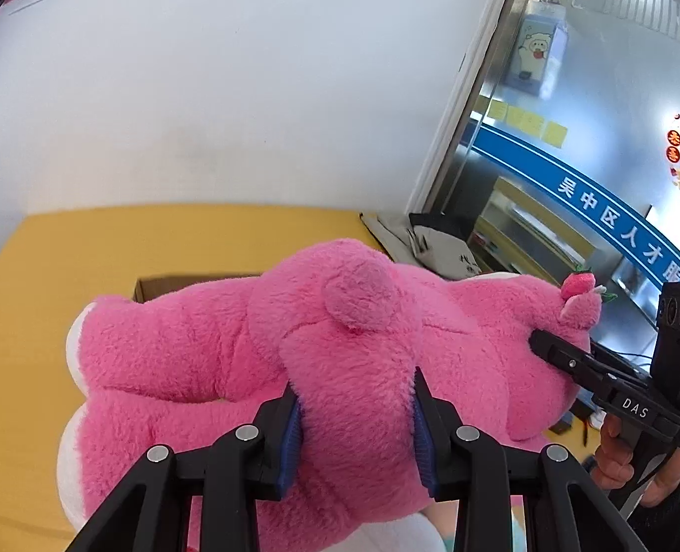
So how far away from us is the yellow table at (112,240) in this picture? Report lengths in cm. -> 54.1 centimetres
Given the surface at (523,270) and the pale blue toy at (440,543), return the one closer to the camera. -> the pale blue toy at (440,543)
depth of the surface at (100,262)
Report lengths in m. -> 0.480 metres
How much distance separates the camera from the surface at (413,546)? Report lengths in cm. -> 19.1 centimetres
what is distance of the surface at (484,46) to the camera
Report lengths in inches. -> 29.0 inches
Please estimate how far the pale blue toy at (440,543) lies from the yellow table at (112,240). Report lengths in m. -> 0.775 metres
